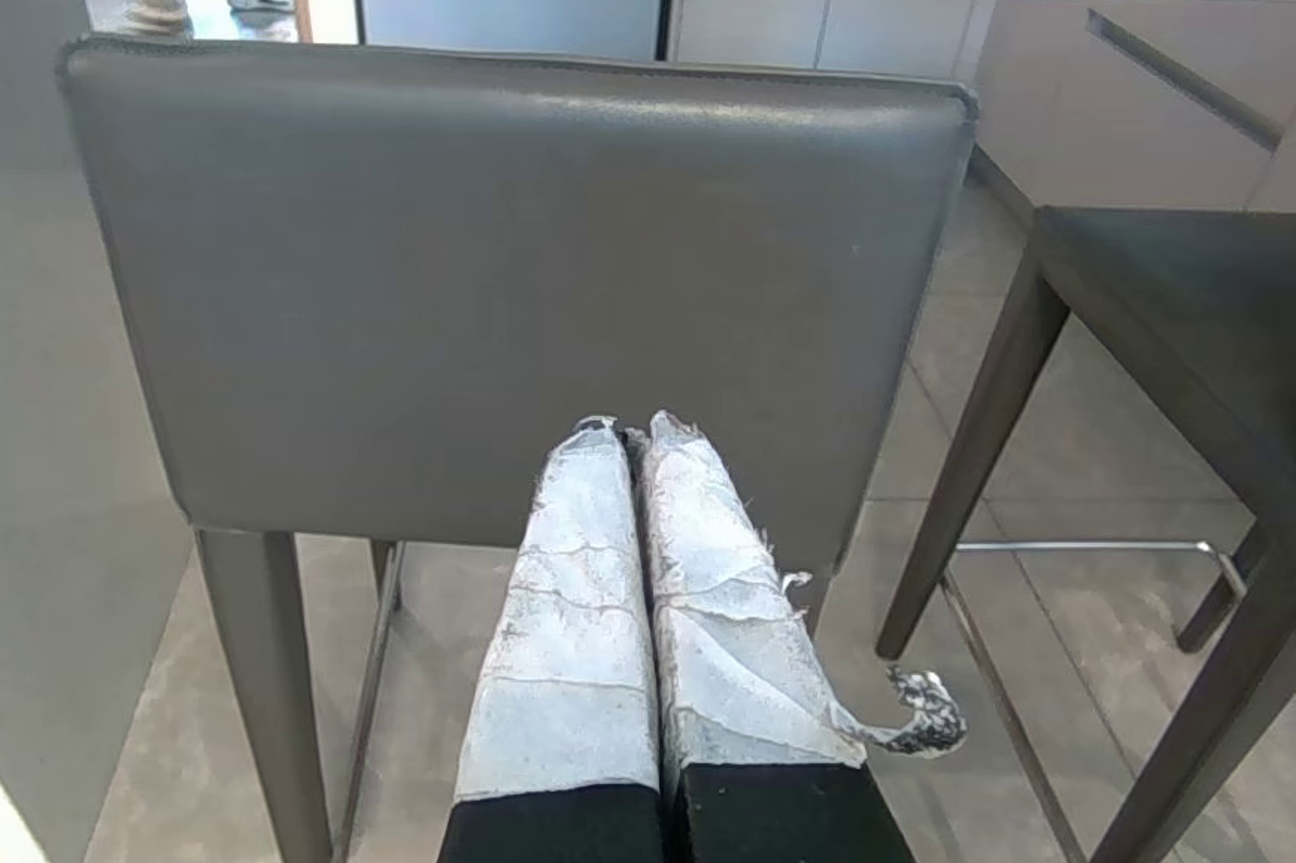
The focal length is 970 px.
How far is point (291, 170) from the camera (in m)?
0.387
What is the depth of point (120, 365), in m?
1.003
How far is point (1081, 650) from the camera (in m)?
1.157
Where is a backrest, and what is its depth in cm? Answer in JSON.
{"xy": [457, 252], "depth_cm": 40.5}
